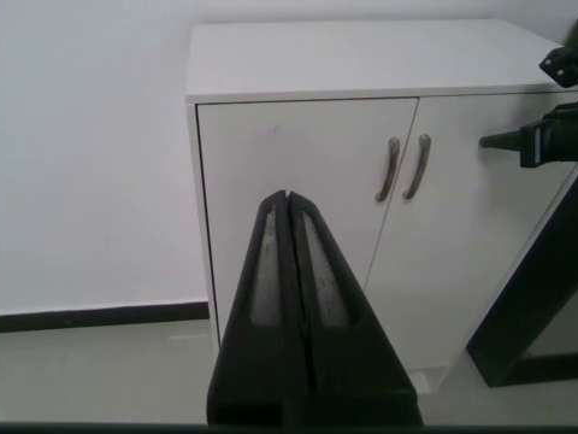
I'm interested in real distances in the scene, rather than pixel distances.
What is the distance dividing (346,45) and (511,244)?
35.6cm

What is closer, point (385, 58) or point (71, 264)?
point (385, 58)

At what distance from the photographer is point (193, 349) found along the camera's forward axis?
0.911 m

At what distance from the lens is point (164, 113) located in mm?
621

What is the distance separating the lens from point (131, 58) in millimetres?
561

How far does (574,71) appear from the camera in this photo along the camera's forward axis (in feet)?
1.148

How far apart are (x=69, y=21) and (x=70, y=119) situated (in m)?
0.149

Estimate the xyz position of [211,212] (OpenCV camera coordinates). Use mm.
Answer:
(-86, -5, 428)

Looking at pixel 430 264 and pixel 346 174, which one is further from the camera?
pixel 430 264

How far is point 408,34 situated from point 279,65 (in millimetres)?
221

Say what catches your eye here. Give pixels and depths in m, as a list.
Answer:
- cabinet (281, 144): 0.393 m

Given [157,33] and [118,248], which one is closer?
[157,33]

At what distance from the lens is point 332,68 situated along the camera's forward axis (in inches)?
16.20

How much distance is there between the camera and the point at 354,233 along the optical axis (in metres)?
0.503

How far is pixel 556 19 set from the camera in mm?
651

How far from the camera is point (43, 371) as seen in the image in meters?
0.835

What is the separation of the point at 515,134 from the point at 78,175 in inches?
25.39

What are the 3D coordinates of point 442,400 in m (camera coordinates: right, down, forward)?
(0.335, 0.405, 0.894)
